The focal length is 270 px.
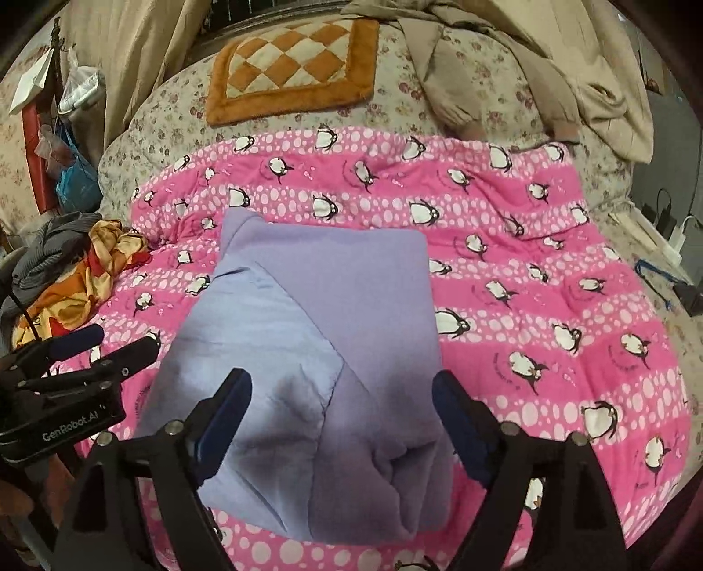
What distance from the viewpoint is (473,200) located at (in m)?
0.414

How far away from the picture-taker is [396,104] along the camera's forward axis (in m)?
0.422

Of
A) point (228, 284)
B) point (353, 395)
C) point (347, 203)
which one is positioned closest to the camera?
point (353, 395)

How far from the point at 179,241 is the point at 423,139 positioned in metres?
0.556

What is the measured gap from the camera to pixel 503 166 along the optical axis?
0.368 m

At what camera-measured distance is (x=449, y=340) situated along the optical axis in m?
0.278

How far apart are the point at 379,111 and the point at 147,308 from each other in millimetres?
551

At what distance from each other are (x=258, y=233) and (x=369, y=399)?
20.5cm

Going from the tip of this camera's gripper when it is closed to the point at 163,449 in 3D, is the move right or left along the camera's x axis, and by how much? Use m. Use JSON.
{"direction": "left", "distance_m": 0.052}

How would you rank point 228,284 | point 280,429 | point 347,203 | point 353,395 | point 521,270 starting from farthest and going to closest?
point 347,203 → point 521,270 → point 228,284 → point 353,395 → point 280,429

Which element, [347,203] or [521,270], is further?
[347,203]

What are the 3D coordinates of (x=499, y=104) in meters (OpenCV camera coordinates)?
(0.326, -0.400, 0.369)

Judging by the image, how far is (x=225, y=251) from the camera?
0.288 meters

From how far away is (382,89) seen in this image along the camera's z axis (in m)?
0.410

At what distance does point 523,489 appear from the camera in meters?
0.043

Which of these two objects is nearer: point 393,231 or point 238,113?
point 393,231

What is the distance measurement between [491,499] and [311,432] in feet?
0.372

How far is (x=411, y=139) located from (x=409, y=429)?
1.566ft

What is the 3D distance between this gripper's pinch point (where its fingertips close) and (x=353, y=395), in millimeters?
35

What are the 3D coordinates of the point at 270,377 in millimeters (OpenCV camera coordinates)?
(-41, 46, 153)

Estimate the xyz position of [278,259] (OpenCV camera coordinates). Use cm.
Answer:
(-5.7, -3.8, 24.6)

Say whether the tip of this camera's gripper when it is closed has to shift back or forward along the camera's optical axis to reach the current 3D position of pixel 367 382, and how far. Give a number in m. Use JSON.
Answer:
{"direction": "forward", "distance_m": 0.032}

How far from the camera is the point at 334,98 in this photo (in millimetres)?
423

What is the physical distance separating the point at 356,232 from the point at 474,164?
0.329 m

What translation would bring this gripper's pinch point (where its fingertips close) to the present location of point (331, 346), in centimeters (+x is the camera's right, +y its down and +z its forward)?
(-0.6, -0.5, 4.9)

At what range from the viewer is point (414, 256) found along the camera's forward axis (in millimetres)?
222

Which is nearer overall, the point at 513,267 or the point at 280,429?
the point at 280,429
